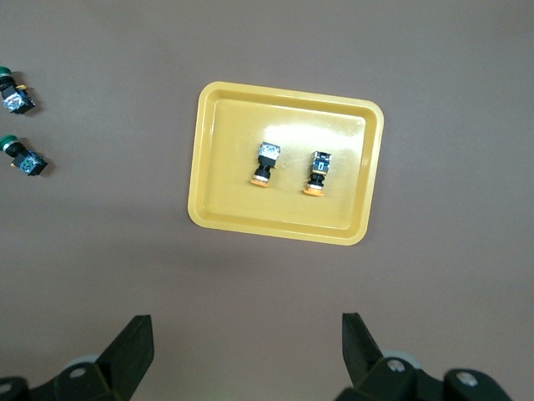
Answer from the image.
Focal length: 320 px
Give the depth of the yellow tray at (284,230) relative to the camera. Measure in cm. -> 60.2 cm, roughly.
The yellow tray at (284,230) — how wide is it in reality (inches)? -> That'd be about 13.2 in.
